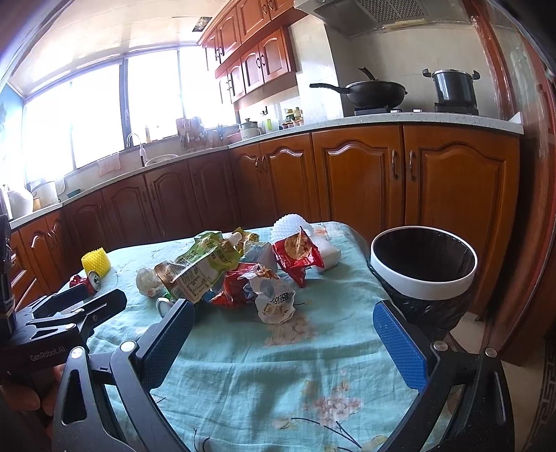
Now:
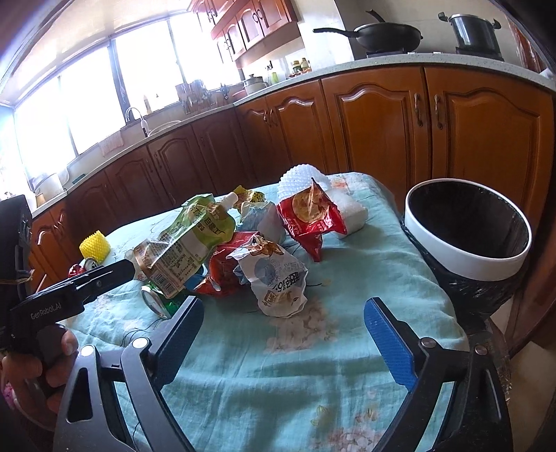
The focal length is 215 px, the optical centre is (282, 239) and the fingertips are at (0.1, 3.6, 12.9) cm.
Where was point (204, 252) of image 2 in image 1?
[215, 275]
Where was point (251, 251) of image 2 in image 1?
[257, 274]
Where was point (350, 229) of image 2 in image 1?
[327, 266]
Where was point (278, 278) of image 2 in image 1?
[275, 294]
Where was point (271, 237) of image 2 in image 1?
[269, 267]
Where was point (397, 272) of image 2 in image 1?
[360, 295]
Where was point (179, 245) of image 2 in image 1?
[196, 268]
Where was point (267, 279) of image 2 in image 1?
[268, 293]
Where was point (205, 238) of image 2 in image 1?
[215, 265]
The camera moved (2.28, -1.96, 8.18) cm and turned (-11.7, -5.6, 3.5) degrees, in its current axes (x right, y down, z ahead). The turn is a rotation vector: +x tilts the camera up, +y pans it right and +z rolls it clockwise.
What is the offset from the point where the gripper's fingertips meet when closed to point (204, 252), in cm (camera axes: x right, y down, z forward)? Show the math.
In image 1: (215, 275)
Lens distortion: small
Without the rotation = (215, 275) rotated by (11.7, 5.6, -3.5) degrees = (239, 234)
Disparity in x = 239 − 204 = 35 px
Pixels from centre = 239 − 282 = -43 px
Depth = (focal length × move right − pixels from centre × move ahead) ÷ disparity = (215 × 2.28 − (-43) × 8.18) ÷ 35 = (490.2 − (-351.74)) ÷ 35 = 841.94 ÷ 35 = 24.1 cm
Right of the camera ≈ -9.2 cm
Down from the camera ≈ 1.6 cm
From the fingertips = (right, down, depth) − fingertips = (-9.2, 1.6, 24.1) − (0.1, 3.6, 12.9) = (-9.3, -2.0, 11.2) cm
Between the fingers? no
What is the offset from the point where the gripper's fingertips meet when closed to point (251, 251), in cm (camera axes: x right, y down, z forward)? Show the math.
In image 1: (257, 274)
Lens distortion: small
Without the rotation = (257, 274) rotated by (11.7, 5.6, -3.5) degrees = (279, 230)
Disparity in x = 279 − 251 = 28 px
Pixels from centre = 279 − 282 = -3 px
Depth = (focal length × move right − pixels from centre × move ahead) ÷ disparity = (215 × 2.28 − (-3) × 8.18) ÷ 28 = (490.2 − (-24.54)) ÷ 28 = 514.74 ÷ 28 = 18.4 cm
Right of the camera = (x − centre x) × depth ÷ focal length = (251 − 282) × 18.4 ÷ 215 = -2.7 cm
Down from the camera = (y − centre y) × depth ÷ focal length = (251 − 239) × 18.4 ÷ 215 = 1.0 cm
From the fingertips = (right, down, depth) − fingertips = (-2.7, 1.0, 18.4) − (0.1, 3.6, 12.9) = (-2.8, -2.6, 5.5) cm
Between the fingers? no
